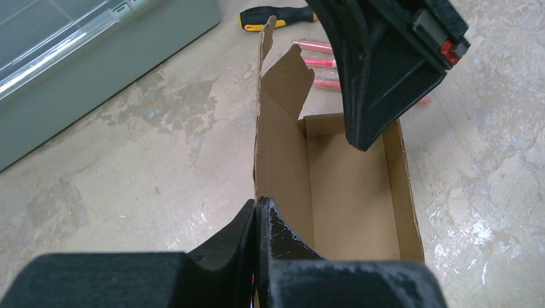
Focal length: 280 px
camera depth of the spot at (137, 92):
0.384 m
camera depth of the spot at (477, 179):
0.289 m
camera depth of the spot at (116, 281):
0.032 m
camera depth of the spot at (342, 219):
0.296 m
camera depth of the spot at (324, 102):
0.338 m
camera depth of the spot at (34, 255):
0.342 m
